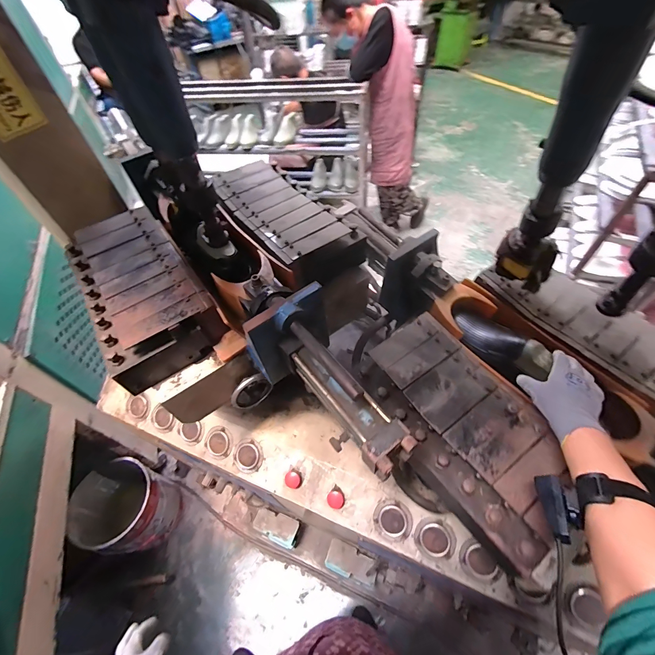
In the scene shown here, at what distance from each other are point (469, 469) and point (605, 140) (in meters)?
2.008

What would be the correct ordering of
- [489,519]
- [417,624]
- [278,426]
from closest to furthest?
[489,519], [278,426], [417,624]

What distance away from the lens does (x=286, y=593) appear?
130.0cm

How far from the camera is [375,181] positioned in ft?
7.077

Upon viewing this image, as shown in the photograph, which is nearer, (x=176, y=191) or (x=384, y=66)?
(x=176, y=191)

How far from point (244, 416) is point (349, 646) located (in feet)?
1.824

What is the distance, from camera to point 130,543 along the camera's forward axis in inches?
48.52

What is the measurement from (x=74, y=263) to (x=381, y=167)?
1.868 metres

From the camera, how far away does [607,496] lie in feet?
1.139

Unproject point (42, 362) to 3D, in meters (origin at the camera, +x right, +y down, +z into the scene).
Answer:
(-0.886, 0.110, 0.995)

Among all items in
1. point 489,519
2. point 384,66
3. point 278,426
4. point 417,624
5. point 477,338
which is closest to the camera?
point 489,519

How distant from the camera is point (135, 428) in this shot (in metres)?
1.021

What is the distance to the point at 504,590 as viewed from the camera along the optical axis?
69.4 centimetres

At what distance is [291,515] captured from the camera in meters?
1.272

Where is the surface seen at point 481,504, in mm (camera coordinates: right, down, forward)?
(247, 283, 512)

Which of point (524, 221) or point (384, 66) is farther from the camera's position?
point (384, 66)

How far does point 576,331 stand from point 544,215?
0.263 metres

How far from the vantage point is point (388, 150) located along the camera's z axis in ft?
6.525

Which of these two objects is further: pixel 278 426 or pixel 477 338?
pixel 278 426

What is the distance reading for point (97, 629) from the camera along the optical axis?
1.234m

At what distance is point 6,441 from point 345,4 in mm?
2232

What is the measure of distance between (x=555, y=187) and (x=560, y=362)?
28.1 cm

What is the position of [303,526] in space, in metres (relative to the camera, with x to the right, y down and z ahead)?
(-0.106, 0.860, 1.386)
